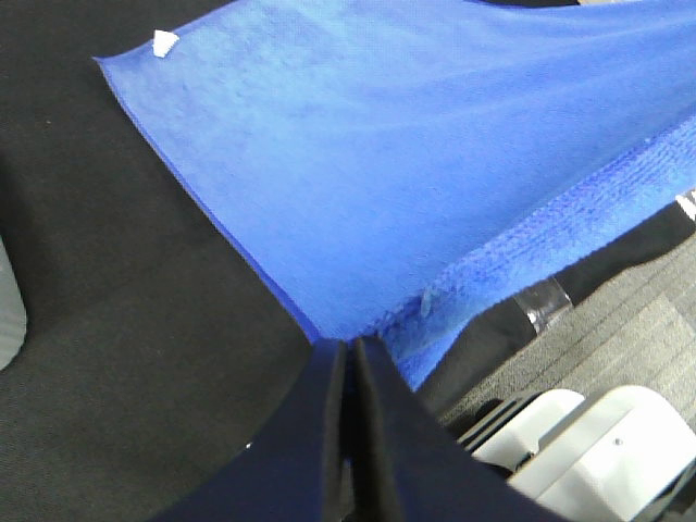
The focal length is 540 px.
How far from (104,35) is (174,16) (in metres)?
0.069

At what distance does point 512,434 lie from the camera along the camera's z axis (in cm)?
81.4

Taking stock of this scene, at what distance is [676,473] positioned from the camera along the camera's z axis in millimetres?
630

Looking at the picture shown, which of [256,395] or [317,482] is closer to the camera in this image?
[317,482]

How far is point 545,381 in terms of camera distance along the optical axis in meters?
1.186

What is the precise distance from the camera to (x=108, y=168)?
0.490 meters

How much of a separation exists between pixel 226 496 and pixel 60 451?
431 mm

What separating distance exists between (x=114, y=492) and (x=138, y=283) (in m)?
0.163

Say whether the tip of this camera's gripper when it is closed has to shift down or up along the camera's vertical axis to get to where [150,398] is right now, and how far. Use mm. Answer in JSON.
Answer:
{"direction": "down", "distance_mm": 98}

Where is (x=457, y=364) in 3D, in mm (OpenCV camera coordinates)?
(98, 113, 475)

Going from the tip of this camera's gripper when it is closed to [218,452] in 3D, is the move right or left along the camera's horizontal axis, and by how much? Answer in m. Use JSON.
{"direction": "left", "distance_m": 0.102}

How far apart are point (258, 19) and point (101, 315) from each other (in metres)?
0.328

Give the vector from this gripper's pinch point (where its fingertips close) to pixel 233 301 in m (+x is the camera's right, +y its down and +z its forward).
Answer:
(-0.098, 0.024, 0.347)

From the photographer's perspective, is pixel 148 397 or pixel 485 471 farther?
pixel 148 397

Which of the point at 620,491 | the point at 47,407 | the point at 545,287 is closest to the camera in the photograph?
the point at 47,407

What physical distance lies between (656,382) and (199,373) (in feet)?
3.741

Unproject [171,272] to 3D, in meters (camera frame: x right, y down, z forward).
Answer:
(-0.152, 0.031, 0.469)

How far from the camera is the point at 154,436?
42.8 centimetres

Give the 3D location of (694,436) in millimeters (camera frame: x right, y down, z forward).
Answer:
(451, 258, 700)

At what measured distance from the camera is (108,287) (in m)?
0.458

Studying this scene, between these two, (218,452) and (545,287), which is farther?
(545,287)

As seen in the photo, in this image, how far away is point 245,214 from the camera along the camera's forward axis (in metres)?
0.478

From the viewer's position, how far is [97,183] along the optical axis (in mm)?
485

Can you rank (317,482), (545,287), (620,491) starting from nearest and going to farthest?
1. (317,482)
2. (545,287)
3. (620,491)

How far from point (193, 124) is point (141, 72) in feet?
0.248

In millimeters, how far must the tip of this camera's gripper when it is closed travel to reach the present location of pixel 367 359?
19

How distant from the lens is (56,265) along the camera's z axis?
45.8 cm
